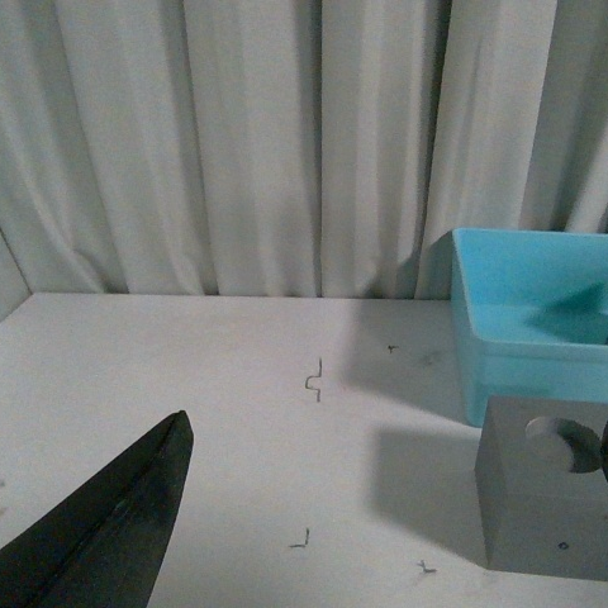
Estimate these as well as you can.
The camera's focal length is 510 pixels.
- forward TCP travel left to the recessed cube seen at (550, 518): 12.7 centimetres
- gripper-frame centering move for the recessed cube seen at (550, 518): 12.1 centimetres to the right, then 19.7 centimetres down
